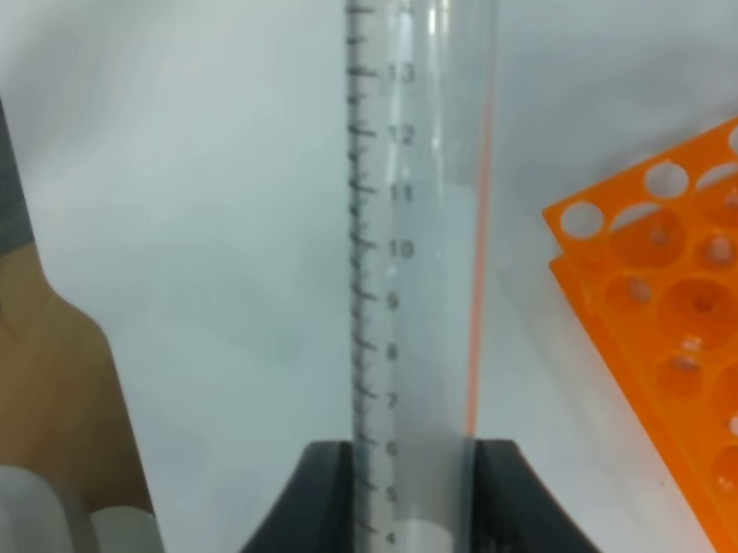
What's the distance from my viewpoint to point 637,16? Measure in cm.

43.9

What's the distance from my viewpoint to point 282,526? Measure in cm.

8.4

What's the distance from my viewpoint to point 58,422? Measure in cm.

125.4

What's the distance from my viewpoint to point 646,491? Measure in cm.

34.2

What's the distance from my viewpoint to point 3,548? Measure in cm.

61.1

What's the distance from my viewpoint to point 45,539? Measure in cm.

61.5

